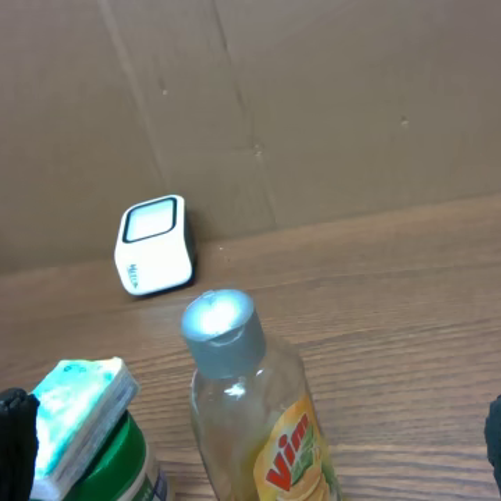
TCP aim correction toward the bottle seen at (255, 423) = left: 0.7cm, then down: 7.2cm
fingertip approach offset of the bottle seen at (255, 423) = 6.7cm
